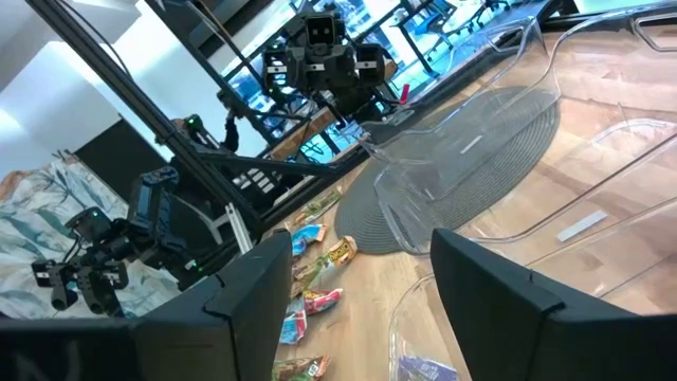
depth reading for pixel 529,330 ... 2.4 in
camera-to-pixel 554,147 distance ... 14.9 in
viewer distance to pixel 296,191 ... 33.2 in
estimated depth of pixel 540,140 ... 15.9 in
